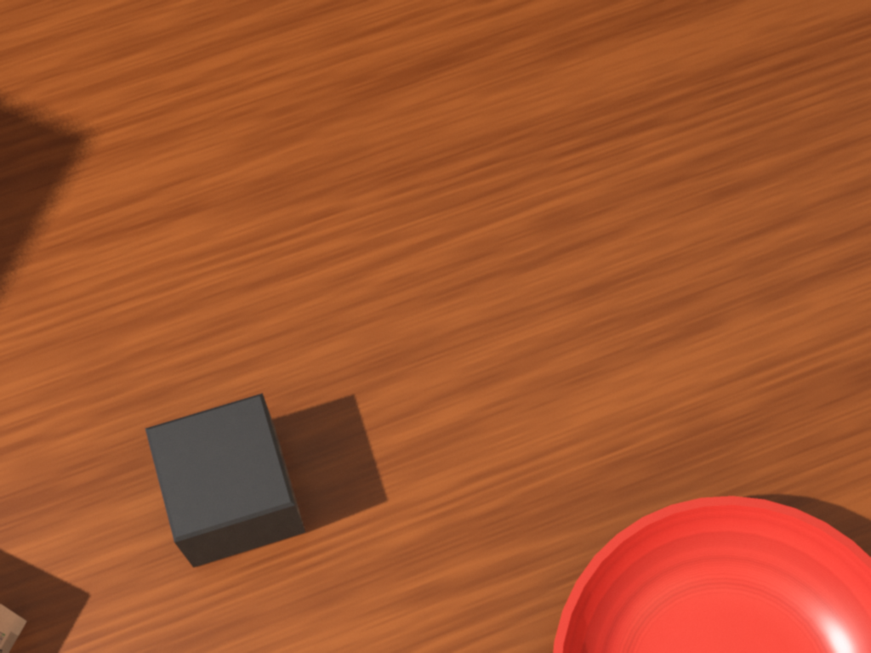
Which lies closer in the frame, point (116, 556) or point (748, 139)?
point (116, 556)

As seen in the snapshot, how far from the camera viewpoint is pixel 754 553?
48.3 cm

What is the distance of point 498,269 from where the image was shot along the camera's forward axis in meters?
0.53

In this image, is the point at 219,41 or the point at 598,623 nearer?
the point at 598,623

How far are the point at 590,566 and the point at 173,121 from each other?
238 millimetres

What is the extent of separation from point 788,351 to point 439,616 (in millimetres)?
159

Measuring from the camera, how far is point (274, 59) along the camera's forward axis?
0.57m

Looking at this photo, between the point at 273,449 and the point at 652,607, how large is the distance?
0.452 feet

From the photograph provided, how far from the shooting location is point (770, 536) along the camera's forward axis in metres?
0.48

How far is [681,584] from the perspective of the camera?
48.4cm

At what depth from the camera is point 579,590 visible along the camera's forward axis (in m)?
0.46

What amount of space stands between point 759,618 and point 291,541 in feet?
0.53

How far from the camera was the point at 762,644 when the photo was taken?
0.48 metres

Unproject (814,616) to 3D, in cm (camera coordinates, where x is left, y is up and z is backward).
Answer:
(-12.7, -9.7, -48.0)

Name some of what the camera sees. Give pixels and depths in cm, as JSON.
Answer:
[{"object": "cube", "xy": [224, 480], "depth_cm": 46.3}]

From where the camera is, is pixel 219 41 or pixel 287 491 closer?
pixel 287 491

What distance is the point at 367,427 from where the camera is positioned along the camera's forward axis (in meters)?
0.51

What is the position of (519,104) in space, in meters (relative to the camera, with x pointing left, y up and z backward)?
(-0.033, 0.087, -0.560)
